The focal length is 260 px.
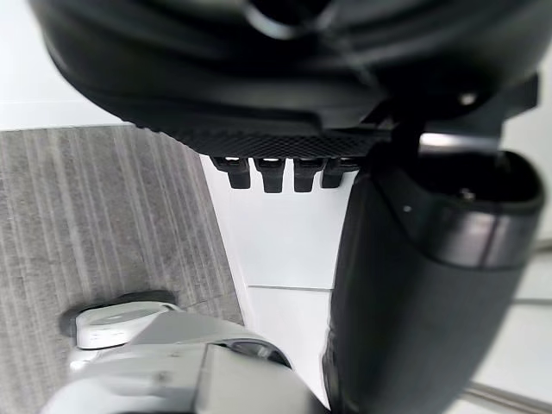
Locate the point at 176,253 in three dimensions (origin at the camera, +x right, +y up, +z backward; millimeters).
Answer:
(-255, -74, -588)

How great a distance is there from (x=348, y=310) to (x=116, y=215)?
0.615 meters

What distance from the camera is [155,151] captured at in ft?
1.975

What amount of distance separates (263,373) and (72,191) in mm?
614

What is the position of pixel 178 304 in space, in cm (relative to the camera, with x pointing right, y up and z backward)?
(-24.6, -18.6, -57.7)

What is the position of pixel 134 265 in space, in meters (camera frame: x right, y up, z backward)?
(-0.328, -0.095, -0.548)

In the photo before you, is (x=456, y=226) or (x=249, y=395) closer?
(x=456, y=226)

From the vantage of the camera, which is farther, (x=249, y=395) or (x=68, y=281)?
(x=68, y=281)

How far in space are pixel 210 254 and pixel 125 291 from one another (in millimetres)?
186

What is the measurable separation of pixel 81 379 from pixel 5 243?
1.924 feet

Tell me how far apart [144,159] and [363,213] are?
649 mm

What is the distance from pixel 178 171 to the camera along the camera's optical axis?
0.615m

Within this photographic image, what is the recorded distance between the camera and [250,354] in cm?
10.5

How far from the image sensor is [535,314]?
112 millimetres

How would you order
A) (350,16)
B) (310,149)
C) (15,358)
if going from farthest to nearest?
(15,358) → (310,149) → (350,16)

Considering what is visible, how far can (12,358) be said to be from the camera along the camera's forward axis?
447mm

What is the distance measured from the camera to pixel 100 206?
1.760ft

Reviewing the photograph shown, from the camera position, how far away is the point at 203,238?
0.618m

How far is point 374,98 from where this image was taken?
0.050 metres

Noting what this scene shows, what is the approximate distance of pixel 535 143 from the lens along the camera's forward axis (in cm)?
10.8

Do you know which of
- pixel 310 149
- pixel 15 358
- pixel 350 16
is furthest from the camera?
pixel 15 358

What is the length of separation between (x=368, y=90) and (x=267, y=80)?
0.062 feet

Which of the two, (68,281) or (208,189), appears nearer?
(68,281)
